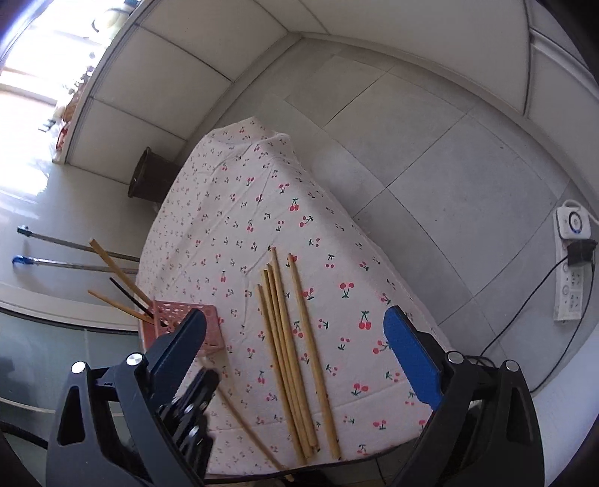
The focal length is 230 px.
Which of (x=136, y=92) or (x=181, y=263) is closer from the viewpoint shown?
(x=181, y=263)

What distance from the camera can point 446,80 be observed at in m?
0.396

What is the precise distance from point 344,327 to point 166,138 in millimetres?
1251

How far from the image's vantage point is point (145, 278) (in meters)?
0.556

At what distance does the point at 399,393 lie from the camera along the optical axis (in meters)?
0.156

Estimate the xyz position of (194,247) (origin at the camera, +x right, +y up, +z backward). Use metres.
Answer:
(-0.184, 0.001, -0.394)

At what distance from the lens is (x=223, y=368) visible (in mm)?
292

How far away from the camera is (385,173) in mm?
479

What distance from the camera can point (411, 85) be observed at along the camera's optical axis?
0.461 meters

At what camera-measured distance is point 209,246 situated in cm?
36.7

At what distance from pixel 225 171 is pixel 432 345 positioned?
1.305 ft

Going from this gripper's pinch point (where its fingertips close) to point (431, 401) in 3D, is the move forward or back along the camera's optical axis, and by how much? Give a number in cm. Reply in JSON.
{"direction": "back", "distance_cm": 7.0}

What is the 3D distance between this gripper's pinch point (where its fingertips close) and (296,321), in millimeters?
116

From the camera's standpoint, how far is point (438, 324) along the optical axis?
0.356 m

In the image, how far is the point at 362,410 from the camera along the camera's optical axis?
0.559 ft

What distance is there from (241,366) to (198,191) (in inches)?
12.88

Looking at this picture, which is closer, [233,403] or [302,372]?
[302,372]

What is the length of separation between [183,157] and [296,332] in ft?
4.101

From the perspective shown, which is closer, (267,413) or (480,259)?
(267,413)

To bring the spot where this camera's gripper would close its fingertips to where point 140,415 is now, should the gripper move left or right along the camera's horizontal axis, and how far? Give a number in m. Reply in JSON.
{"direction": "left", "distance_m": 0.044}

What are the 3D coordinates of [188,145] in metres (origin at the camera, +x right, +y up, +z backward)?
(-0.592, 0.564, -1.086)

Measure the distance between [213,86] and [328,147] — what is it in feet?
2.565

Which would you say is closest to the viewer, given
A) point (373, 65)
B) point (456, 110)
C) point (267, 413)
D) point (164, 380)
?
point (164, 380)

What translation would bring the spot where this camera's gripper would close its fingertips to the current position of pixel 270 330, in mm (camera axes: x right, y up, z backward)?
(-31, -59, -125)

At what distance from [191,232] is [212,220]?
67 mm

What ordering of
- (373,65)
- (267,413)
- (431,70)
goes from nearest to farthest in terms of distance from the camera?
(267,413), (431,70), (373,65)

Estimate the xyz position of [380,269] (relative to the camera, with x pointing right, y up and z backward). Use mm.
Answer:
(86, -22, -221)
